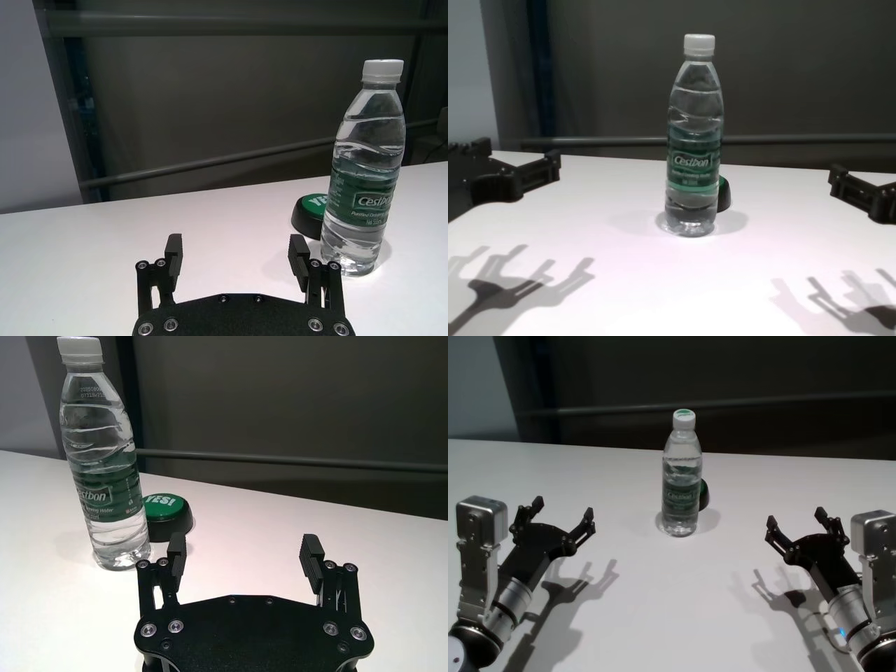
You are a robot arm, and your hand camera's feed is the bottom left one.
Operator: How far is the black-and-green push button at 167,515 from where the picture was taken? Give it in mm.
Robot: ~365 mm
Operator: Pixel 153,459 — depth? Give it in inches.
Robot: ~42.1 in
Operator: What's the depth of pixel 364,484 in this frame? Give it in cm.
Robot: ~96.7 cm
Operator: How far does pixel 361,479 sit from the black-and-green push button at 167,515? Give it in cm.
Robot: ~81.9 cm
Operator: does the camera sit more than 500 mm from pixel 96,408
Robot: no
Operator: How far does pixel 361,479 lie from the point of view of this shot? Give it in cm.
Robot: ~96.1 cm
